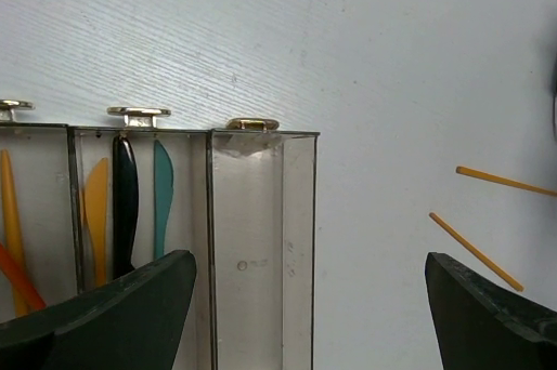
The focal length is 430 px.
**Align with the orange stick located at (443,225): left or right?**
right

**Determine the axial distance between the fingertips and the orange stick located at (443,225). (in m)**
0.203 m

